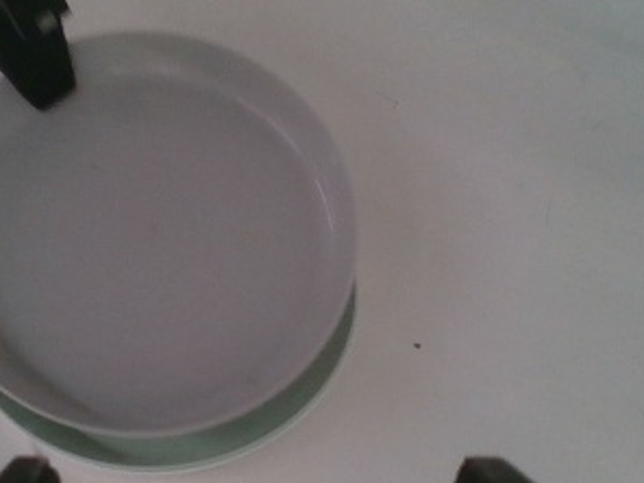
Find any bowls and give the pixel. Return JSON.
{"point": [142, 262]}
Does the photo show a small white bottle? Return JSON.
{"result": false}
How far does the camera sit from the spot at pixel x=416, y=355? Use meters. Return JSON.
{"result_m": 0.455}
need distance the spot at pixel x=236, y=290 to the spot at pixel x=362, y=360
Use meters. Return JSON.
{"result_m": 0.066}
